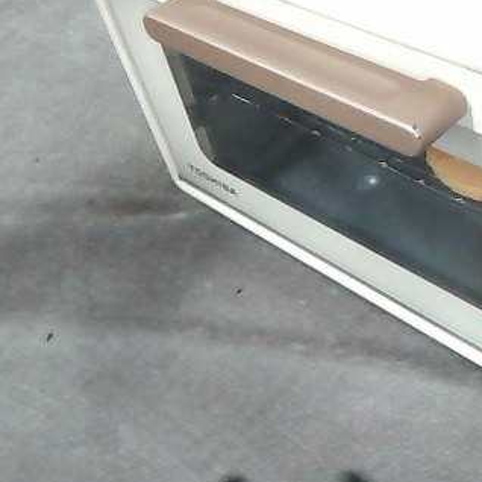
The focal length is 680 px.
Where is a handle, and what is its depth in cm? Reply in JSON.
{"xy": [402, 111], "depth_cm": 21.8}
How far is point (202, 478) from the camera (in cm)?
37.2
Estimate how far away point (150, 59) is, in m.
0.372
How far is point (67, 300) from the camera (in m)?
0.457
